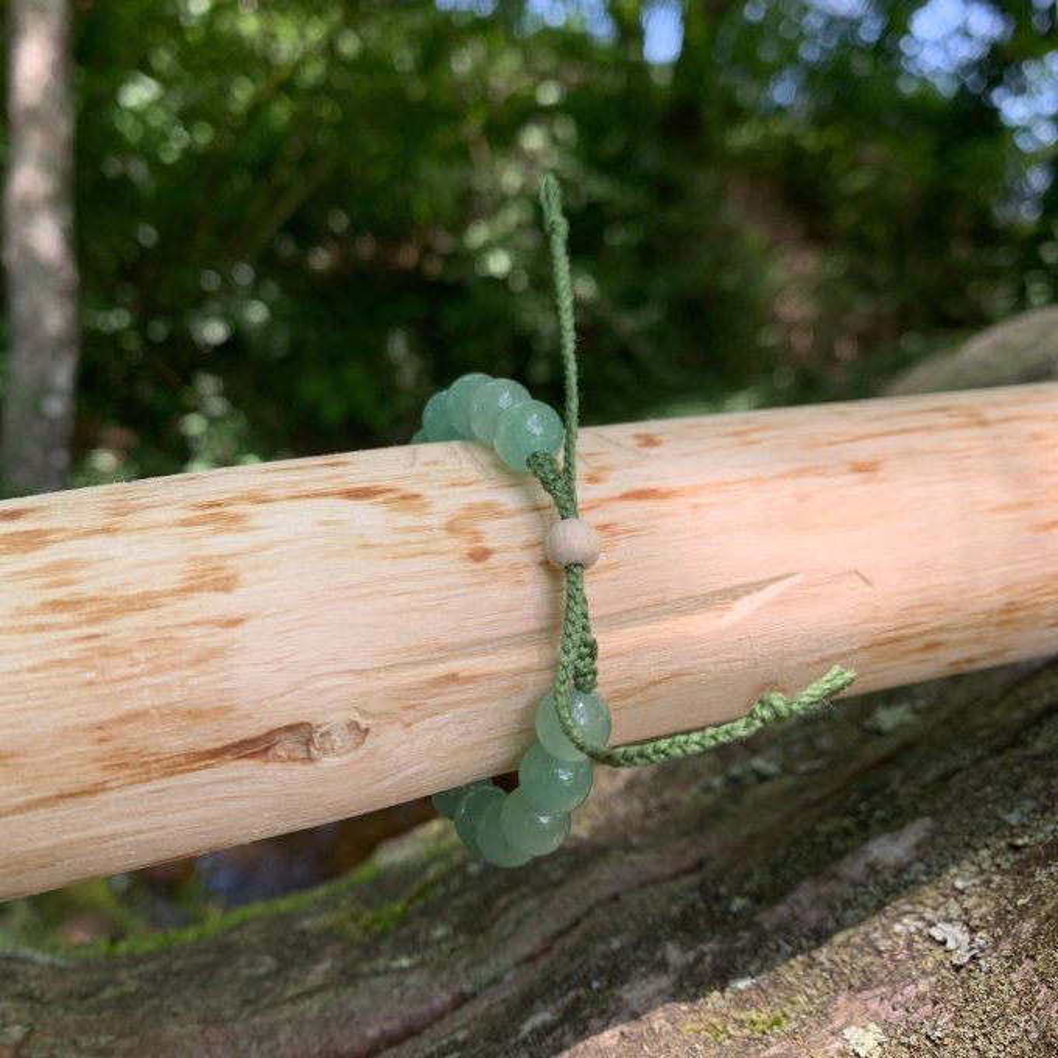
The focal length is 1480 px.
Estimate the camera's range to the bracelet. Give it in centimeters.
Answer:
Its depth is about 19.4 centimeters.
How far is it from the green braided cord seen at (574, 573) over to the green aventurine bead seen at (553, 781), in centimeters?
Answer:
That's roughly 2.9 centimeters.
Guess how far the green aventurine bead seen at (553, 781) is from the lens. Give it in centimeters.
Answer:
Roughly 20.0 centimeters from the viewpoint.
